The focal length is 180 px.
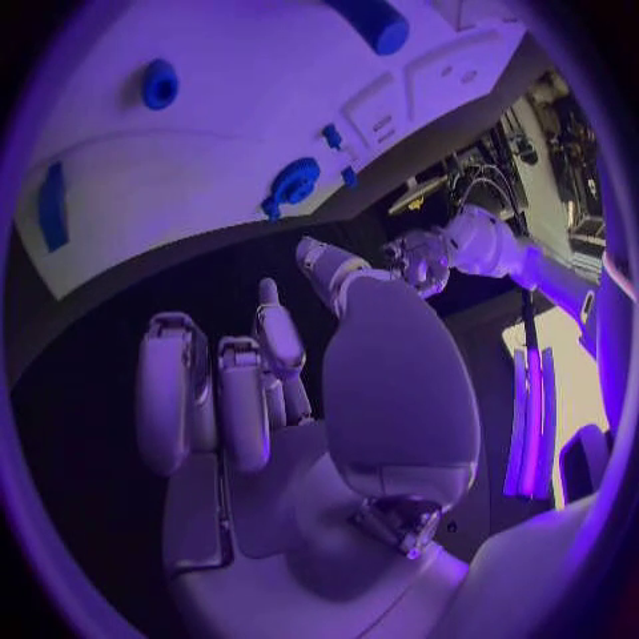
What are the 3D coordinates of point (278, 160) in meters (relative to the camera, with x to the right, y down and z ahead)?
(-0.034, -0.123, 0.146)

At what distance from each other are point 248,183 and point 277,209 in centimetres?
6.1

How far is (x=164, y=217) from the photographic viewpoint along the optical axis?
10.9 centimetres

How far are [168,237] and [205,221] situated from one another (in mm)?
42

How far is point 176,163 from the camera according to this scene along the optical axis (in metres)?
0.078

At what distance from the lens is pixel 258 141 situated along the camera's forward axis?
0.110m

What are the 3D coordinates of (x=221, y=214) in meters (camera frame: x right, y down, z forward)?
(-0.101, -0.091, 0.170)

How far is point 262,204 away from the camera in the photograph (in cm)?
20.2

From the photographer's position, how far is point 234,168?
121mm

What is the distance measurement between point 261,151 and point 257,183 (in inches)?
1.61

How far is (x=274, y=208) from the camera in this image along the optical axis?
20.5cm

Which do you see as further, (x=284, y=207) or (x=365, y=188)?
(x=365, y=188)

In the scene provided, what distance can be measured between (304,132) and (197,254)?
0.194 metres

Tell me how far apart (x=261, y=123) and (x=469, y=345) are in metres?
2.753

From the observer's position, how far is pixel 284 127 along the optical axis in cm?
10.9

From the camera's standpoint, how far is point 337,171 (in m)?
0.232

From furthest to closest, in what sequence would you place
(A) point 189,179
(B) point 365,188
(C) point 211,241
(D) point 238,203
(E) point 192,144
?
(B) point 365,188
(C) point 211,241
(D) point 238,203
(A) point 189,179
(E) point 192,144

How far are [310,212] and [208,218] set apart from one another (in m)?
0.235

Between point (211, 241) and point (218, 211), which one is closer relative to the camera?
point (218, 211)

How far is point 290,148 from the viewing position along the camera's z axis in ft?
0.454

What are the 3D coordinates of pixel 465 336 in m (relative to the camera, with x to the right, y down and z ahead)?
(2.099, 0.189, 1.977)

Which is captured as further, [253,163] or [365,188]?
[365,188]

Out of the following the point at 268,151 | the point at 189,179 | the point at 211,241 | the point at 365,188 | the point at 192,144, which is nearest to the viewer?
the point at 192,144
